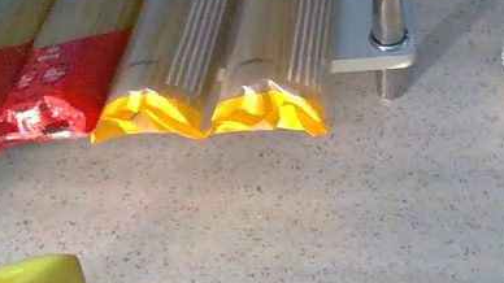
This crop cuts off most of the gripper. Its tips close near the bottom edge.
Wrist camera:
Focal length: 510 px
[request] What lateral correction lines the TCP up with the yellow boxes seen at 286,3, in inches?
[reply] 1.3 inches to the left
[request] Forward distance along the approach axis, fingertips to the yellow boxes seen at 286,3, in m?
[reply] 0.315 metres
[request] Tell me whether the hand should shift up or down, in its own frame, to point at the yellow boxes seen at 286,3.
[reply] down
